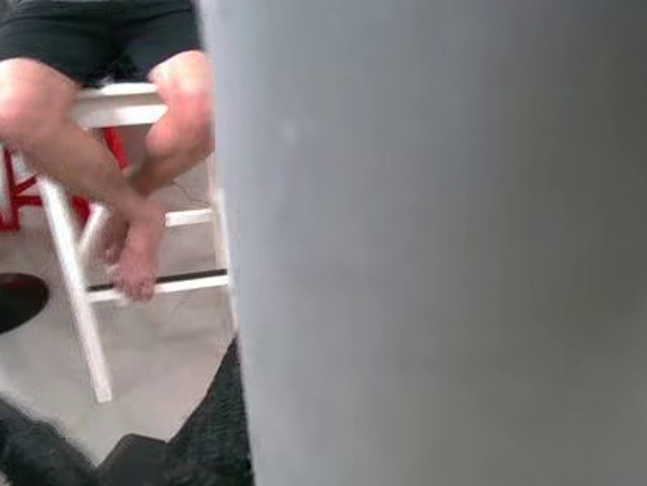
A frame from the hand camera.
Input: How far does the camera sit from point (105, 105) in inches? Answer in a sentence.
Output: In camera coordinates, point (105, 105) has a depth of 43.4 in.
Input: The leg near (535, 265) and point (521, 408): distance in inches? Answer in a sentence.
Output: The actual distance between the leg near (535, 265) and point (521, 408) is close to 0.5 in.
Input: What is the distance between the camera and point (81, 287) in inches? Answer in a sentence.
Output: The distance from the camera to point (81, 287) comes out to 45.5 in.
